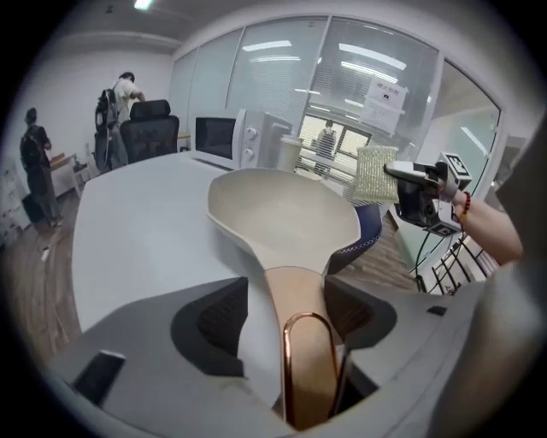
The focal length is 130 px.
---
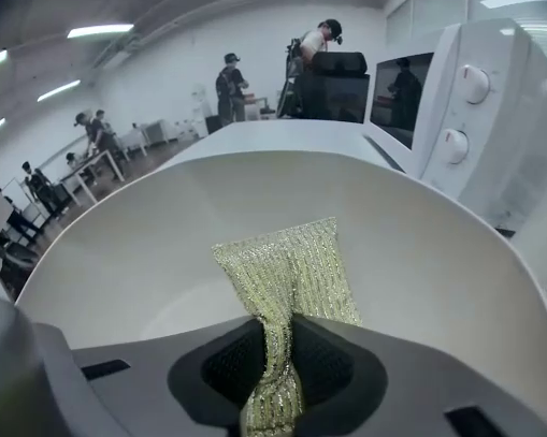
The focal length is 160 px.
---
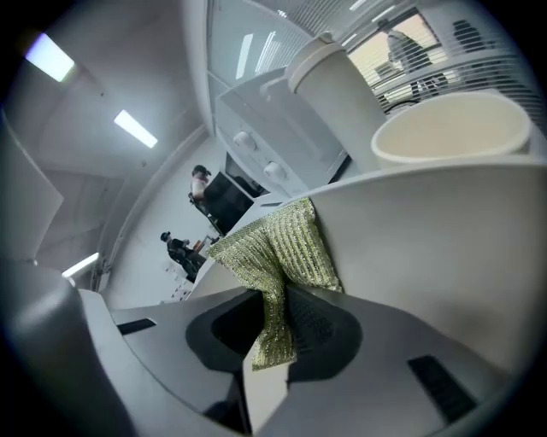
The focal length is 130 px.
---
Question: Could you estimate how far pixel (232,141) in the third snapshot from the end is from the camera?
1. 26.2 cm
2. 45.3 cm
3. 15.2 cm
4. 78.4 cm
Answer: 2.

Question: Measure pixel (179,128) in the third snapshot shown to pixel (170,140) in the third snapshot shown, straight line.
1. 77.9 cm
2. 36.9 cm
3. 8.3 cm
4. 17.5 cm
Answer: 2.

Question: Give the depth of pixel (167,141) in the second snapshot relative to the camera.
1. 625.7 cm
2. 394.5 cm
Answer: 2.

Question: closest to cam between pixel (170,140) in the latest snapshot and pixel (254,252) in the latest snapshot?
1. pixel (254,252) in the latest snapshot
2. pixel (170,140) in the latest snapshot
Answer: 1.

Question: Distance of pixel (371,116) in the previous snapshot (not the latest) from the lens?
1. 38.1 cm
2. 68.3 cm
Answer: 1.

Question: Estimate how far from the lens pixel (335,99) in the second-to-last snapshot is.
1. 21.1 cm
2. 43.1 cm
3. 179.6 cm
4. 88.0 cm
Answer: 4.

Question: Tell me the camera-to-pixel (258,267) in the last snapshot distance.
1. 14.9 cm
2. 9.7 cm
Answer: 2.

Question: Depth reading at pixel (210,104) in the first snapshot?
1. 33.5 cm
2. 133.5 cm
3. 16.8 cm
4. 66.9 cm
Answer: 2.

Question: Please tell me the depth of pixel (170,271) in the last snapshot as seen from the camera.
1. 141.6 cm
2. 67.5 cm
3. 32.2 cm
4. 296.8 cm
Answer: 4.

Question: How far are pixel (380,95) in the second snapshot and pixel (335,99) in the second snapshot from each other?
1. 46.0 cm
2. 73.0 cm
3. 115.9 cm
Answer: 2.

